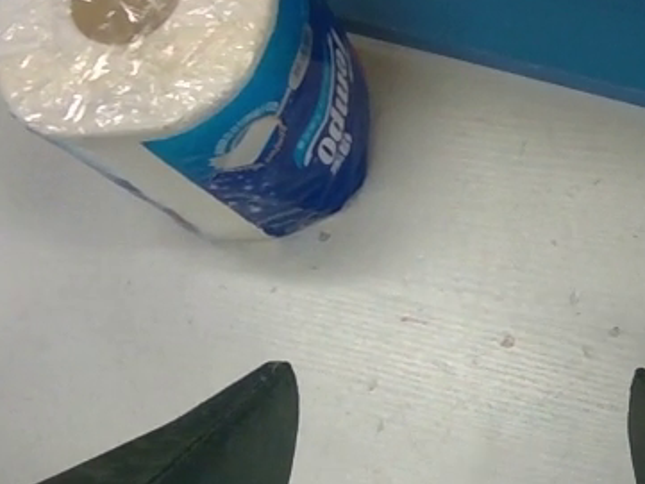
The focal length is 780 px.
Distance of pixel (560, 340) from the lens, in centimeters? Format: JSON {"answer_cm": 30}
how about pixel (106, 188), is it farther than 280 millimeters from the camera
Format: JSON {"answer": true}
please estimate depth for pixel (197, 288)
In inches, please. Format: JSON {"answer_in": 14}
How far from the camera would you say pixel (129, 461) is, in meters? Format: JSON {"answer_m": 0.10}
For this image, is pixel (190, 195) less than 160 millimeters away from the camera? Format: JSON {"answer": false}
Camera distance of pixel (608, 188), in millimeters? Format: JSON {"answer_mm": 312}
